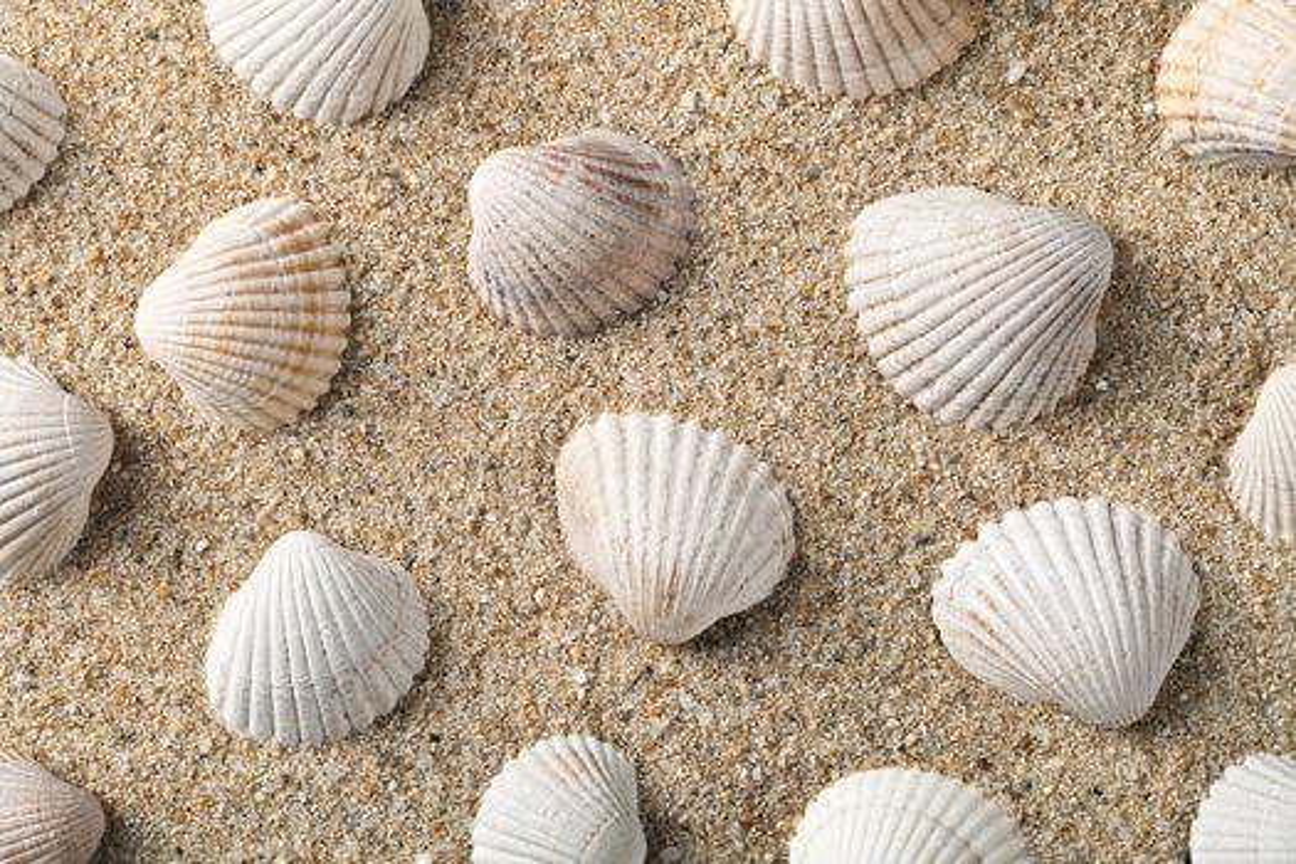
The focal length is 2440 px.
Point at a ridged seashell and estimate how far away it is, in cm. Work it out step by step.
Pixel: (1070, 608)
Endpoints: (934, 596), (1191, 618)
Apparent size = √((1191 - 934)² + (618 - 596)²) = 258 px
Real size ≈ 3.4 cm
Distance from the camera = focal length · real size / apparent size = 2440 · 3.4 / 258 = 32.2 cm
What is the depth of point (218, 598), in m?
0.340
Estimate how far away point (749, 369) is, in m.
0.332
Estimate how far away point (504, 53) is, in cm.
33.6
